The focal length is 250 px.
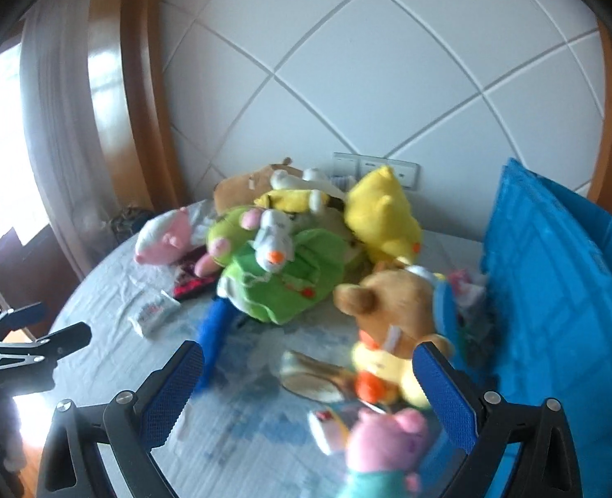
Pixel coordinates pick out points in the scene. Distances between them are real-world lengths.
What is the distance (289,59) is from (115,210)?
1286 mm

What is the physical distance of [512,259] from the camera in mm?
285

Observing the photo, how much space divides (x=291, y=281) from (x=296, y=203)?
13.7 centimetres

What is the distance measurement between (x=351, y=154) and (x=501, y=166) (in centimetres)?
45.9

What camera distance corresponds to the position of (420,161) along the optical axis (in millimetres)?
643

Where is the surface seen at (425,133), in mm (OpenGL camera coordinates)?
(325, 326, -593)

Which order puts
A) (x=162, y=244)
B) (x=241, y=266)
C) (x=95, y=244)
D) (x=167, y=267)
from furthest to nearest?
1. (x=95, y=244)
2. (x=167, y=267)
3. (x=162, y=244)
4. (x=241, y=266)

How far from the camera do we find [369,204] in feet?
1.354

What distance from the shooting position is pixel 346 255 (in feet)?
1.625

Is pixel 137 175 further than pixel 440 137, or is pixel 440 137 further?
pixel 137 175

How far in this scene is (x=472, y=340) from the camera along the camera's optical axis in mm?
298

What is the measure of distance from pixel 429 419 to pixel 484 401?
10.81 inches

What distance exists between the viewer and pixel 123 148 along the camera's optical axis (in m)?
0.774

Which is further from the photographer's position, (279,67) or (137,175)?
(137,175)

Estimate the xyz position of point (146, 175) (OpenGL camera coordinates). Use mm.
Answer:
(-636, 306, -840)

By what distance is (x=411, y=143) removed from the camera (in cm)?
62.5

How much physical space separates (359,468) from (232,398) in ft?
0.740

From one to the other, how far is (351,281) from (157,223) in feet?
1.603

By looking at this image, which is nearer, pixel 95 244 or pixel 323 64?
pixel 323 64

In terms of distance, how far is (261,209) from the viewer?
464 mm

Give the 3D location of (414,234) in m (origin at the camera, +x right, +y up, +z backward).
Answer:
(0.212, 0.030, -0.464)

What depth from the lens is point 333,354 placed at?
0.394m

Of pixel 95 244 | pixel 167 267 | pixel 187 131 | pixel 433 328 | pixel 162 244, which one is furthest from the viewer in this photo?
pixel 95 244
